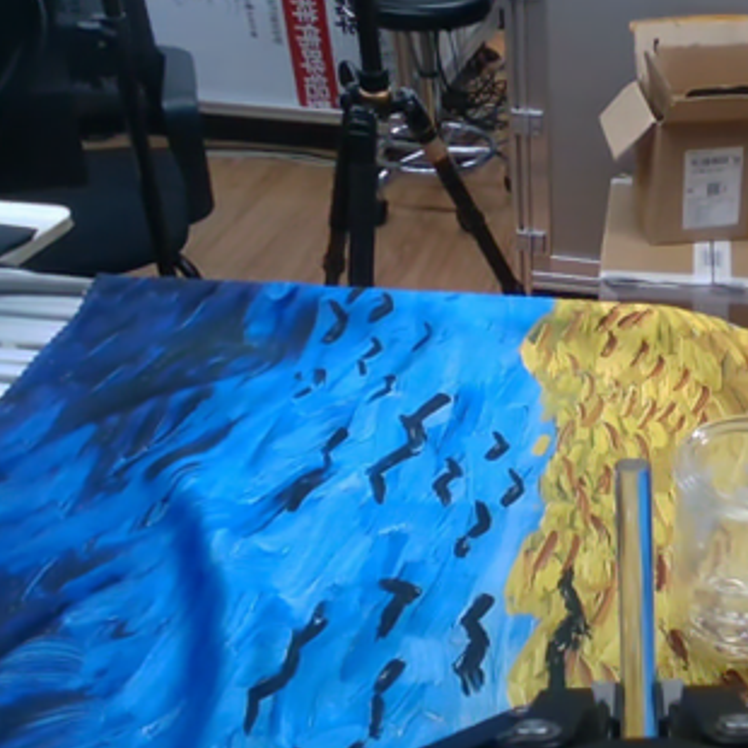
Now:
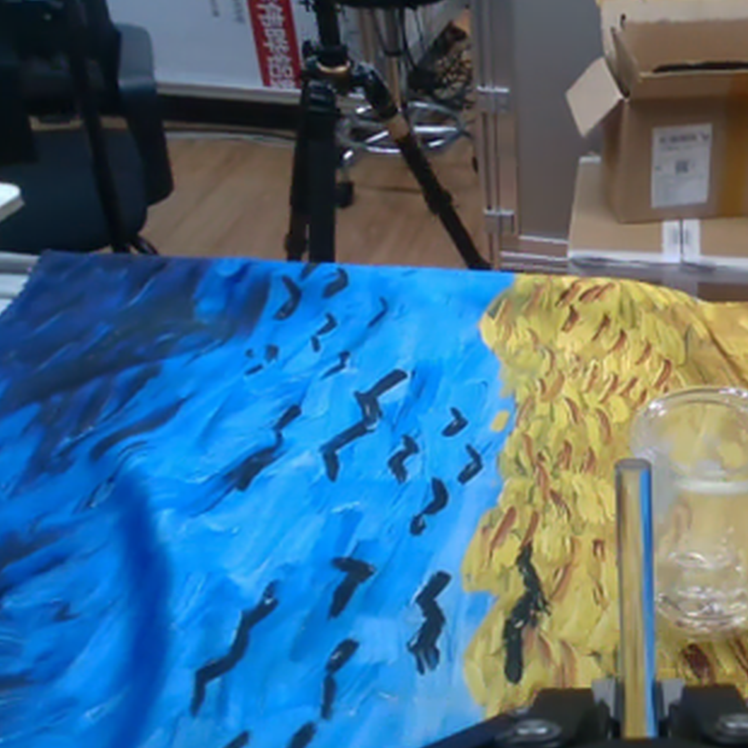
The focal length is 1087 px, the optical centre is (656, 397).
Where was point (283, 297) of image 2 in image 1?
[330, 322]
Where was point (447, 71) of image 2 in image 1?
[480, 91]
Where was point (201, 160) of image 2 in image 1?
[238, 178]
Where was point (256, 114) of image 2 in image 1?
[294, 133]
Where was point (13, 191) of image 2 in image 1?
[64, 213]
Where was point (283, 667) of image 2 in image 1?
[332, 686]
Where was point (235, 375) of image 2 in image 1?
[284, 397]
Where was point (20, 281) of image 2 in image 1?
[74, 303]
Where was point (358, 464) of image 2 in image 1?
[404, 486]
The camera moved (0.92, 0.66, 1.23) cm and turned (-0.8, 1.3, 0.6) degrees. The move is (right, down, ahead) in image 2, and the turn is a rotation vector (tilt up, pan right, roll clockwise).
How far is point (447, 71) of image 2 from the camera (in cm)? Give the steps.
Match in image 1: (480, 91)
Lens distortion: small
Without the rotation = (480, 91) rotated by (0.8, -1.3, -0.6) degrees = (451, 75)
Parallax in x = 451 - 447 = 4 px, too small to triangulate
Depth ≈ 319.9 cm
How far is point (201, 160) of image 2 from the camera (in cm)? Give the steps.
Match in image 1: (238, 178)
Lens distortion: small
Without the rotation = (238, 178) rotated by (0.8, -1.3, -0.6) degrees = (206, 165)
Parallax in x = 206 - 201 = 5 px, too small to triangulate
Depth ≈ 287.5 cm
